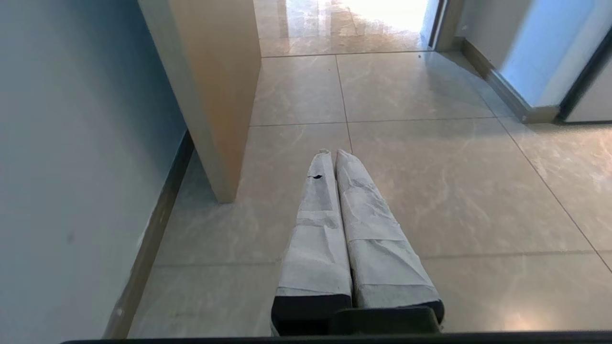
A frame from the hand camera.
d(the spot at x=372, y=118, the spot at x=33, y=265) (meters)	1.128
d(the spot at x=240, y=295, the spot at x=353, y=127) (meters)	0.765
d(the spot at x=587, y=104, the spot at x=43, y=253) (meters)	1.642
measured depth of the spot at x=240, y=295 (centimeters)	79.2
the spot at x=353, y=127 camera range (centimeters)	125.2
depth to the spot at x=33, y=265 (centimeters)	50.6
